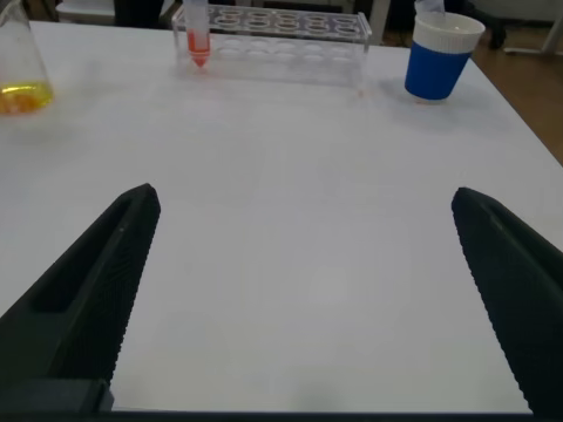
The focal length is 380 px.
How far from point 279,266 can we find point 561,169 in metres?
0.33

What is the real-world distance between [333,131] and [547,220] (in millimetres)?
223

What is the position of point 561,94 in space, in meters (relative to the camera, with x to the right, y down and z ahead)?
(1.653, -0.689, 2.251)

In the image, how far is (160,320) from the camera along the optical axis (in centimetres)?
24.8

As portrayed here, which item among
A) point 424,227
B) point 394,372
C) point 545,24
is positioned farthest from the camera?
point 545,24

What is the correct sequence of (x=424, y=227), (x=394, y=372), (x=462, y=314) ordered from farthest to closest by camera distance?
(x=424, y=227), (x=462, y=314), (x=394, y=372)

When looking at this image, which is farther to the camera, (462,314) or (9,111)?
(9,111)

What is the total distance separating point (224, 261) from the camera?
11.28 inches

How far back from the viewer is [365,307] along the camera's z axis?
26.5 centimetres

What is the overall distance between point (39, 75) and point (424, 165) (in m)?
0.43

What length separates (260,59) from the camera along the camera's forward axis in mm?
548

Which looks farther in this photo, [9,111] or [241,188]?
[9,111]

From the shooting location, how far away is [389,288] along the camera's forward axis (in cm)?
27.8

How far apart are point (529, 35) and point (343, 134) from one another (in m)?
3.49

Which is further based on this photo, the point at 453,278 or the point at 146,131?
the point at 146,131

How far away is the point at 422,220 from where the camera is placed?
1.090 ft

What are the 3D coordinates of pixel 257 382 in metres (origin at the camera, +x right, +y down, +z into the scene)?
(-0.014, 0.102, 0.223)

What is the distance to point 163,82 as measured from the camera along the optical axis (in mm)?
492

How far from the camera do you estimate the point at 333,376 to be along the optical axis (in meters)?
0.23

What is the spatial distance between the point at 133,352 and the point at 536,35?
12.587 feet

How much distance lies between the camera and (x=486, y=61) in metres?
2.55

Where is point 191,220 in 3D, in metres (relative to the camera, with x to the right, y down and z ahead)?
(-0.074, 0.008, 0.315)

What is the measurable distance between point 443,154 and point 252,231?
23.5 cm
